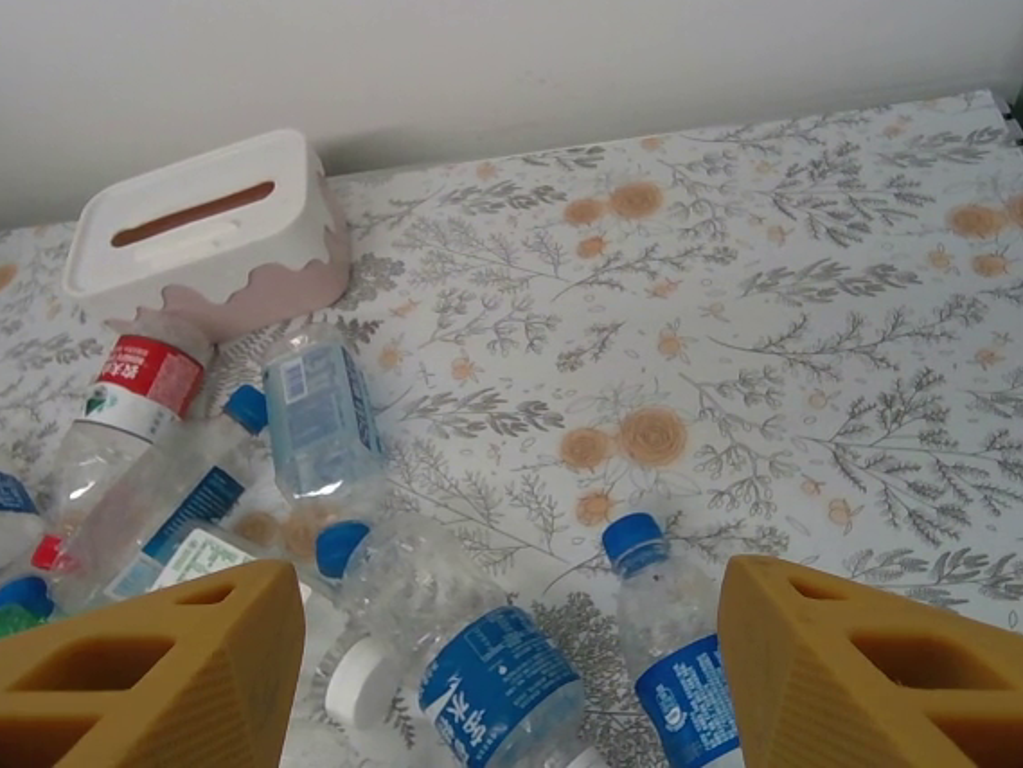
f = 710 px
> For a 100 mm opening, is the tissue box at x=227, y=238 narrow enough?
no
> Work out whether the tissue box at x=227, y=238 or the blue-capped bottle at x=498, y=691 is the more distant one.
the tissue box
> How far is the flowered cover at x=790, y=337 from me, looking through this camera in mm?
437 mm
